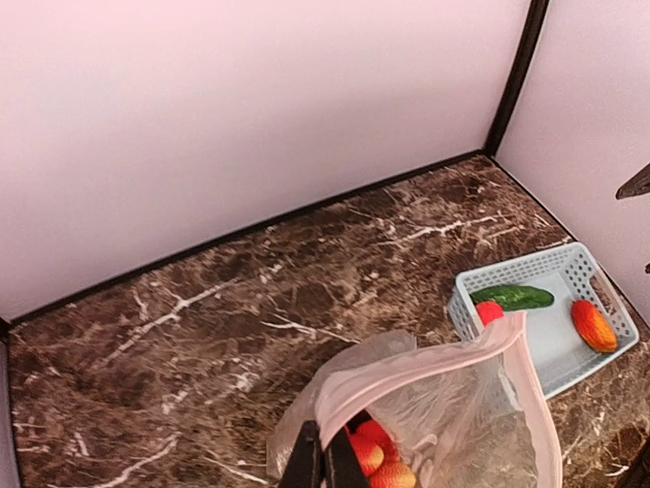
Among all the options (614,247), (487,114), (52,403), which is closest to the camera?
(52,403)

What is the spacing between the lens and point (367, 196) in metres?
0.685

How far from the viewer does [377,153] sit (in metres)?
0.675

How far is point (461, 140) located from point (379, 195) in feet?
0.925

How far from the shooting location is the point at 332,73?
50.2 centimetres

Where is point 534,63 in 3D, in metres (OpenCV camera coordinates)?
(0.480, -0.410, 0.637)

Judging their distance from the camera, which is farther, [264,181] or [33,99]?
[264,181]

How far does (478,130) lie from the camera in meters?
0.779

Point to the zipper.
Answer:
(432, 360)

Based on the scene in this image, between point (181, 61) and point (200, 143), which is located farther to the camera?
point (200, 143)

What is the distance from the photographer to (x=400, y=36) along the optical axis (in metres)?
0.503

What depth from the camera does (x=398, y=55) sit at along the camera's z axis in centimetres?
52.9

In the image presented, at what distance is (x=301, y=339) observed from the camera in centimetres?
49.4

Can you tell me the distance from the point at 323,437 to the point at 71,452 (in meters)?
0.512

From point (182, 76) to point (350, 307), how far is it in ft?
1.328

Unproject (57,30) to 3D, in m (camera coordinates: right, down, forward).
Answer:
(-0.298, -0.241, 0.265)

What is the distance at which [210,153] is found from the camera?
49.8cm

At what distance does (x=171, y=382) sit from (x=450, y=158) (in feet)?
2.438
